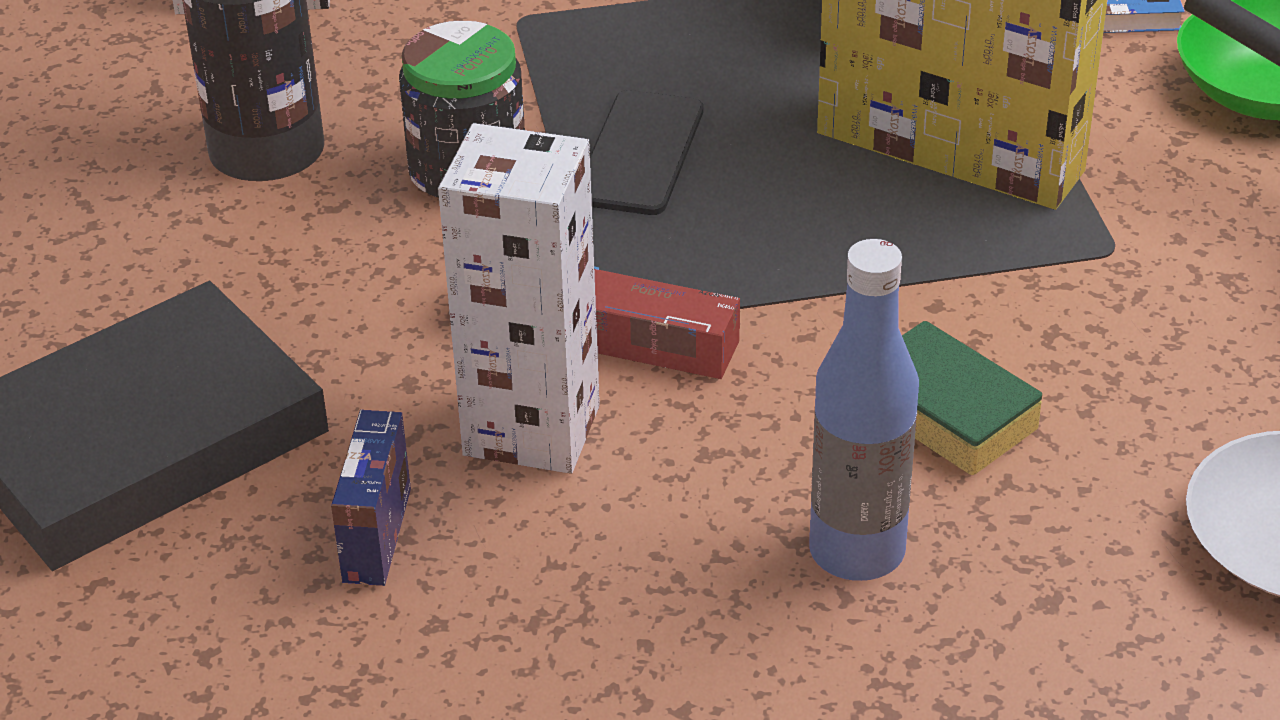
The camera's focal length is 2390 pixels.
The distance between the lens and the point at x=677, y=318 is 5.2 ft.
From where the picture was taken, the sponge at x=967, y=400 is about 5.0 ft away.
The range from the camera to the bottle at x=864, y=426 is 4.5 ft.
Measured from the camera, the farther of the point at x=1252, y=525 and the point at x=639, y=176 is the point at x=639, y=176.
The distance between the lens and the box at x=145, y=421 is 5.0 ft.
From the camera, the point at x=311, y=101 is more distant than the point at x=134, y=433 by 0.8 ft.
